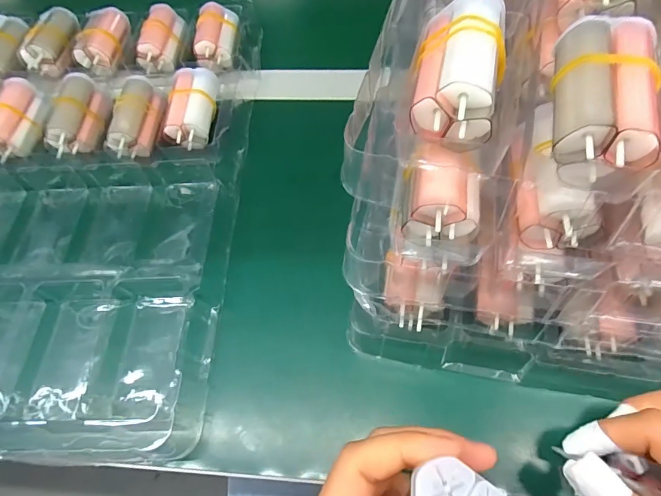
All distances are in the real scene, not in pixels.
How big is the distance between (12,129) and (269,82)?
0.211 meters

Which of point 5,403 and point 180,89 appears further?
point 180,89

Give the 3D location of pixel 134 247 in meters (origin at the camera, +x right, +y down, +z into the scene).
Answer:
(-0.140, 0.000, 0.297)

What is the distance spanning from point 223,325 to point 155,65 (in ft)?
0.858

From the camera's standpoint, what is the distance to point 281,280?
0.284 m

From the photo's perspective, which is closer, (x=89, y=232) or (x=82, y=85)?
(x=89, y=232)

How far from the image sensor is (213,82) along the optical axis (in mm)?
345

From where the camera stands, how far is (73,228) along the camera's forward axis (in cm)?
31.6

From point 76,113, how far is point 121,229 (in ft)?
0.354

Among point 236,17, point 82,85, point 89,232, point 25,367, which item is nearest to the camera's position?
point 25,367

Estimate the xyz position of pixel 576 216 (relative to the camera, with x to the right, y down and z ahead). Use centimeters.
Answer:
(10.7, -1.4, 17.4)

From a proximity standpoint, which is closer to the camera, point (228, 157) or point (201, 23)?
point (228, 157)

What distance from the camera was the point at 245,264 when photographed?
28.9 centimetres

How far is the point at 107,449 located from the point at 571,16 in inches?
13.66

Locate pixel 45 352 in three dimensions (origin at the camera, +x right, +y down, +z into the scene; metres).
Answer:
(-0.182, 0.067, 0.266)

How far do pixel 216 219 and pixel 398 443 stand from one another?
0.210 meters

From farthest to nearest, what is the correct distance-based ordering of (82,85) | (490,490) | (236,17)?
(236,17), (82,85), (490,490)

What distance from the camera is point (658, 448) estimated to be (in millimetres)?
162

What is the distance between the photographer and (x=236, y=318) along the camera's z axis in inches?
10.53

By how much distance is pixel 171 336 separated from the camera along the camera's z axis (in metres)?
0.265

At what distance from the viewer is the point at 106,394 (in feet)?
0.807

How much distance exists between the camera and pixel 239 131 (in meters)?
0.348

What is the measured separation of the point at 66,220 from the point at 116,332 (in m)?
0.113
